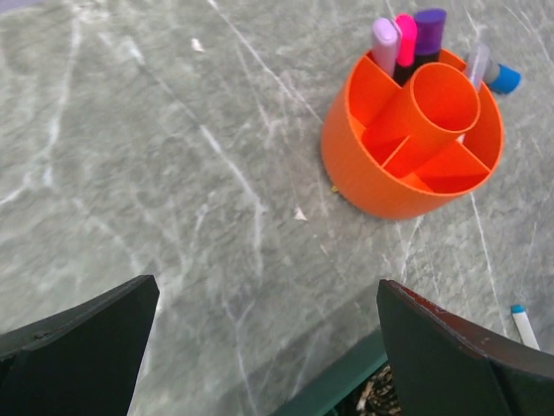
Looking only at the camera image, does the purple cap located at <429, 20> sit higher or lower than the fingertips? higher
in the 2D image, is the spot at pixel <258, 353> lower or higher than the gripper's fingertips lower
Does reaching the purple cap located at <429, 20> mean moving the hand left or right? right
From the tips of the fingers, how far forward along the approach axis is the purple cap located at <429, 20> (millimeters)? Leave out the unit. 255
